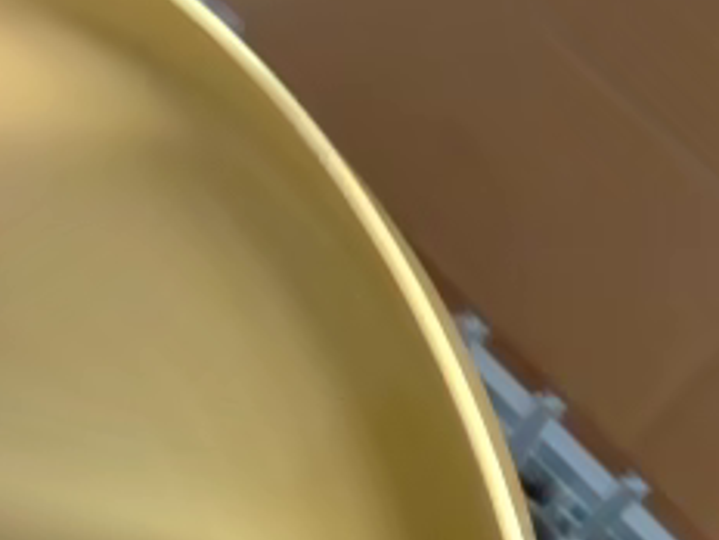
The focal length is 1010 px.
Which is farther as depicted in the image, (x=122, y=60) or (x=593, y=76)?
(x=593, y=76)

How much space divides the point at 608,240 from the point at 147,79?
42.9cm

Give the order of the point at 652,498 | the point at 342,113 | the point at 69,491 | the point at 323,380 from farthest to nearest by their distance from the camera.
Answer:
the point at 342,113 → the point at 652,498 → the point at 69,491 → the point at 323,380

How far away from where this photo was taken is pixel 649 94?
0.497 metres

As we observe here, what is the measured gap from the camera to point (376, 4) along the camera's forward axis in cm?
59.9

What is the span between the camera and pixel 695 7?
1.537 feet

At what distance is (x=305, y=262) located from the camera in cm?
12.6

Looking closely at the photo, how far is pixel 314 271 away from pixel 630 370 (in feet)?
1.493

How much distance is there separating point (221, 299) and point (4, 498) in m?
0.048

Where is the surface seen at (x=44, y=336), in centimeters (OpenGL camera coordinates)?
(-4.3, -1.0, -15.1)

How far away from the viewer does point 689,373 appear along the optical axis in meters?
0.524

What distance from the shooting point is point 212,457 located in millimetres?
138

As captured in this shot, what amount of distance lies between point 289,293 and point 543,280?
0.457 meters

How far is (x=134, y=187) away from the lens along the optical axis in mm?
142

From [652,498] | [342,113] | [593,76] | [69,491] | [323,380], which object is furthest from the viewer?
[342,113]

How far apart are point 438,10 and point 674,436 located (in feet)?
0.888

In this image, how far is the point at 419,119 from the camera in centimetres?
60.0

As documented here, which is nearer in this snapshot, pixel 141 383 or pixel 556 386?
pixel 141 383

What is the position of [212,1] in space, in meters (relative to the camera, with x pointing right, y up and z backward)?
(-0.091, 0.172, -0.690)

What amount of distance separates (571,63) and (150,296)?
0.421 metres

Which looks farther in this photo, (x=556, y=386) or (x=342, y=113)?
(x=342, y=113)

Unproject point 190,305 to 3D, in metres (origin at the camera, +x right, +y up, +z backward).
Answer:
(-0.022, -0.005, -0.139)

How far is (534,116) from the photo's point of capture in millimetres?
547
